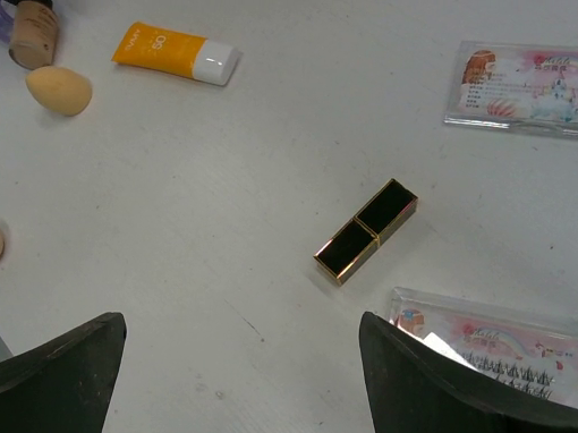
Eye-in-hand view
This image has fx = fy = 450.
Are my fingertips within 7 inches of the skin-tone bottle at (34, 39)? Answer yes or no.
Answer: No.
